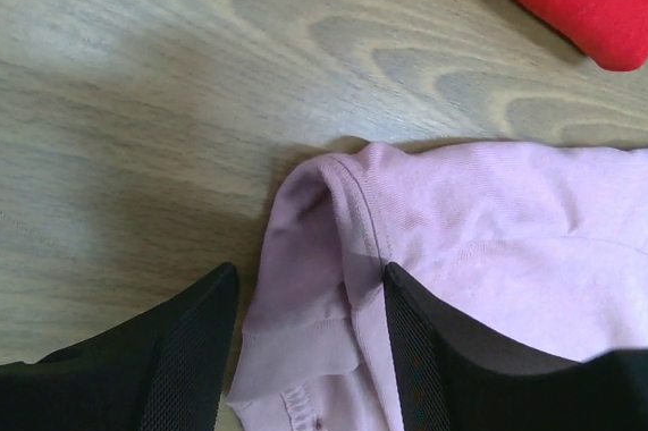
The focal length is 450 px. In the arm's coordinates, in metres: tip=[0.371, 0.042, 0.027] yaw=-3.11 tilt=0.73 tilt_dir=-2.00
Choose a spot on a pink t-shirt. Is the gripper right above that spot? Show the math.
Pink t-shirt: at (556, 245)
Where the gripper would land: (303, 268)
Gap right in the image ≈ 0.118 m
Gap up in the image ≈ -0.006 m (as if seen from straight overhead; perspective puts the point's pixel above the landing spot)
Image right, in the arm's axes = (cos(yaw), sin(yaw)) = (cos(-3.11), sin(-3.11)) = (-1.000, -0.032)
Image up, in the arm's axes = (-sin(yaw), cos(yaw)) = (0.032, -1.000)
Move = gap right × image right + gap up × image up = 0.118 × (-1.000, -0.032) + (-0.006) × (0.032, -1.000) = (-0.118, 0.002) m
Target = tip + move = (0.371, 0.042) + (-0.118, 0.002) = (0.253, 0.044) m
Length of the move = √((-0.118)² + 0.002²) = 0.118 m
Lined up (within 0.02 m)? 0.118 ≥ 0.02, so no
